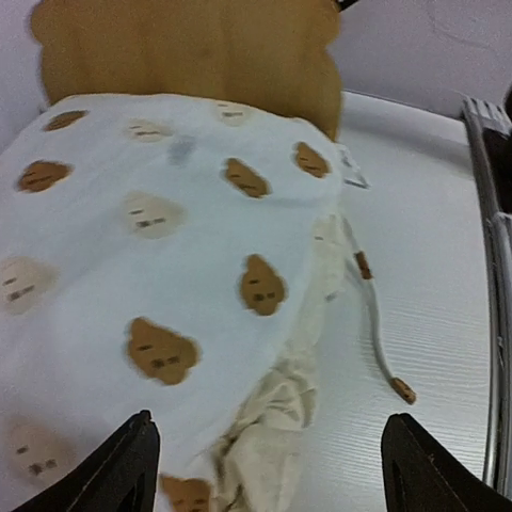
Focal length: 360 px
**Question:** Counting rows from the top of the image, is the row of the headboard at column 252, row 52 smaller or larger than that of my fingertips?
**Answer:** smaller

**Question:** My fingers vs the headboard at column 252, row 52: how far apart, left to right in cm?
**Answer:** left 2.1 centimeters

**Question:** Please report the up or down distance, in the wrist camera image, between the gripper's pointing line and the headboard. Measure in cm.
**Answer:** up 12.5 centimeters

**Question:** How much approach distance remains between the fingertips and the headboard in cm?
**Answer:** 30.1 centimeters

